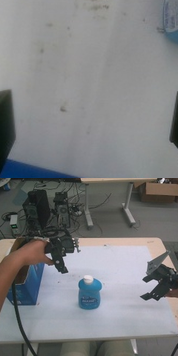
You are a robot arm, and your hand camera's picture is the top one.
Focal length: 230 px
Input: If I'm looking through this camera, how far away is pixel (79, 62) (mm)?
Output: Looks like 278 mm.
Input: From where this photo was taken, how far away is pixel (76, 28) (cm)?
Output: Its depth is about 27.2 cm.
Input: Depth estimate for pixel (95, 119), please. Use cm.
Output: Estimated at 28.6 cm.
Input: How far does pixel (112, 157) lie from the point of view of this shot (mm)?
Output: 290 mm.
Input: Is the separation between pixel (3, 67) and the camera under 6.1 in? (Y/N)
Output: N
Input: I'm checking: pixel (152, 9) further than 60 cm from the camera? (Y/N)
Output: N
